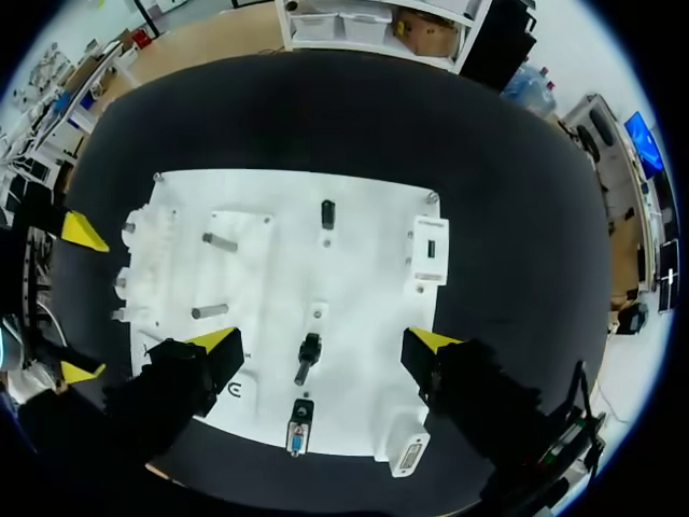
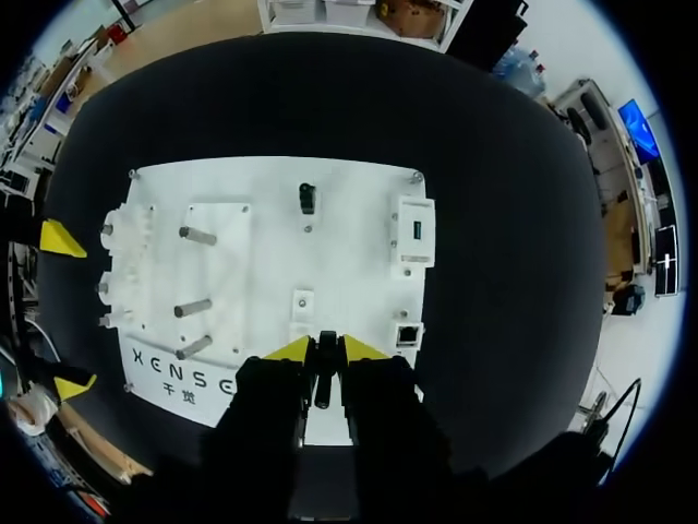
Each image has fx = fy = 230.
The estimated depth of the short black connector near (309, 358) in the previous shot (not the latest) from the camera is 5.1 in.
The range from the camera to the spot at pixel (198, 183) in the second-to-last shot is 7.4 in.
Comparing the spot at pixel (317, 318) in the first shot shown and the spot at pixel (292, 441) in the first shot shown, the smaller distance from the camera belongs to the spot at pixel (292, 441) in the first shot shown.
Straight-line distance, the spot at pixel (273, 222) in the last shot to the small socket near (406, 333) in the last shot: 4.9 in.
